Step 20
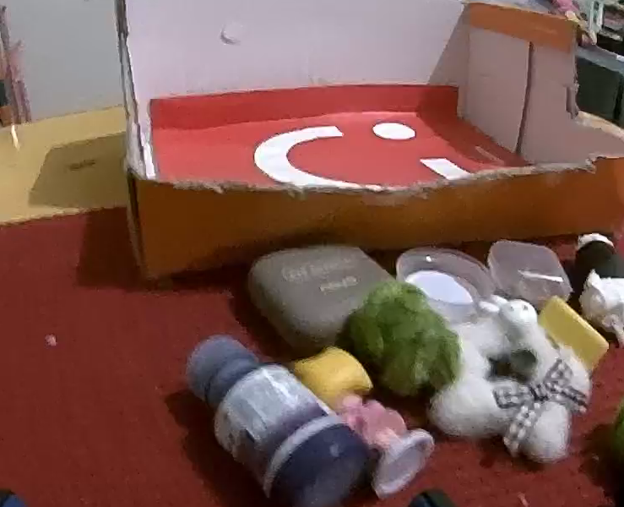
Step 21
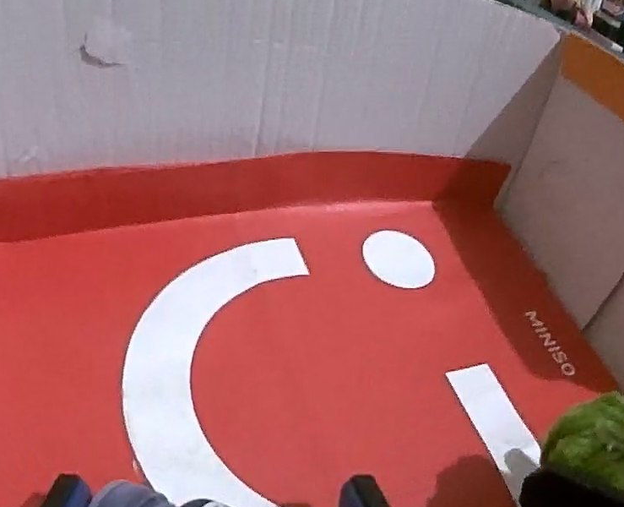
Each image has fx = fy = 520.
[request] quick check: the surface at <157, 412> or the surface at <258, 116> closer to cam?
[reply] the surface at <157, 412>
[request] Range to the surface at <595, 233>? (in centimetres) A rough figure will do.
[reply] 21 centimetres
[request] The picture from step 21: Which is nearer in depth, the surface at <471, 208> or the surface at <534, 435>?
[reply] the surface at <534, 435>
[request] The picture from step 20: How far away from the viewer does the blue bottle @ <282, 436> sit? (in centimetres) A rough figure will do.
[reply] 12 centimetres
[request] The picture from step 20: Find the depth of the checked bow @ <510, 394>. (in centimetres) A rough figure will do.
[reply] 15 centimetres
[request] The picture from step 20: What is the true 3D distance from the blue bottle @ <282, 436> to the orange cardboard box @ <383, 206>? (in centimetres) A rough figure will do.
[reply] 11 centimetres
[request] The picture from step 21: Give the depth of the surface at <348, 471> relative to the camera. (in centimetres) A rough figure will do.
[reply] 14 centimetres
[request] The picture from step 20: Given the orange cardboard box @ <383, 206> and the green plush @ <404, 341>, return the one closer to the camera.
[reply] the green plush
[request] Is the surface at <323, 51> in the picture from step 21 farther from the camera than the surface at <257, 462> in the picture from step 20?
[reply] yes
